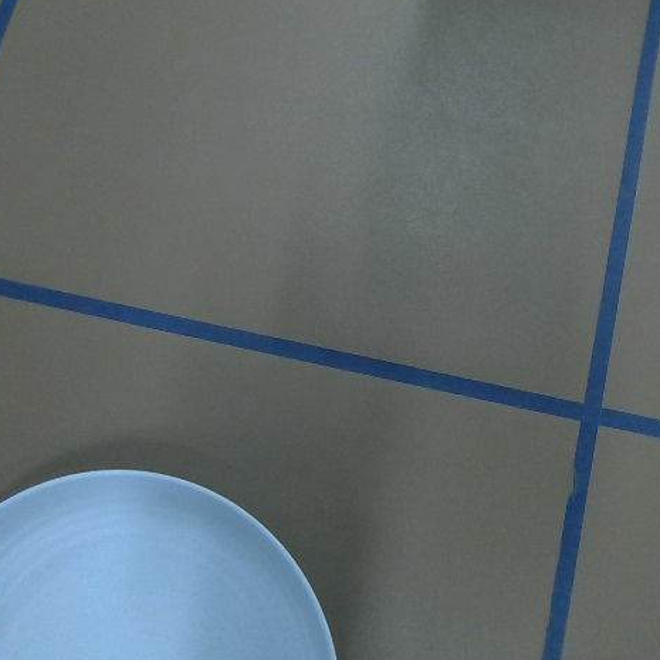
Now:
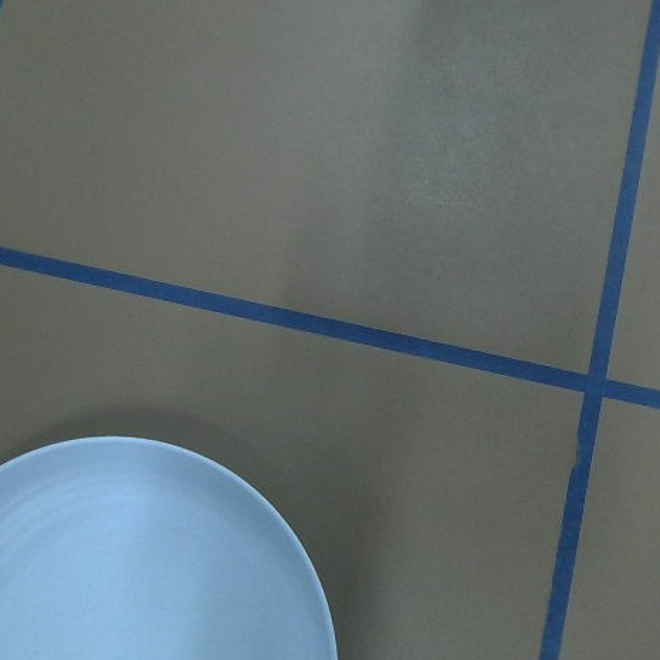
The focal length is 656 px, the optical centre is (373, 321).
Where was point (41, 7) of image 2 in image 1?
[43, 41]
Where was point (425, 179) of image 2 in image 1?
[422, 210]
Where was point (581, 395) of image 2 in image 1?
[577, 423]
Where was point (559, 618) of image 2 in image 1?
[557, 645]
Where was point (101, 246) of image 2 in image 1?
[103, 277]
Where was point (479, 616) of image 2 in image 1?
[478, 644]
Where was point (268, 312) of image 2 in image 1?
[269, 343]
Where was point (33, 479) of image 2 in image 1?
[37, 511]
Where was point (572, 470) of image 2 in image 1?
[569, 498]
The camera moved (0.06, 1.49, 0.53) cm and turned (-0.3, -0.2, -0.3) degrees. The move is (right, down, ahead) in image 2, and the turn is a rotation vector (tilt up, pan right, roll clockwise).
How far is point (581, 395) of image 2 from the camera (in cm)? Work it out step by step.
Same point in image 1: (577, 423)
Lens distortion: small
With the camera's turn undone = (577, 423) rotated by (0.3, 0.2, 0.3) degrees = (579, 421)
Disparity in y = 421 − 395 = 26 px
Pixels from centre = 421 − 321 = 100 px
Depth = (focal length × move down − pixels from centre × move ahead) ÷ disparity = (656 × 1.49 − 100 × 0.53) ÷ 26 = (977.44 − 53) ÷ 26 = 924.44 ÷ 26 = 35.6 cm
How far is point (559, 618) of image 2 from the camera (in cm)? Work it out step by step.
Same point in image 1: (557, 645)
Lens distortion: small
With the camera's turn undone = (557, 645) rotated by (0.3, 0.2, 0.3) degrees = (557, 642)
Disparity in y = 642 − 618 = 24 px
Pixels from centre = 642 − 321 = 321 px
Depth = (focal length × move down − pixels from centre × move ahead) ÷ disparity = (656 × 1.49 − 321 × 0.53) ÷ 24 = (977.44 − 170.13) ÷ 24 = 807.31 ÷ 24 = 33.6 cm
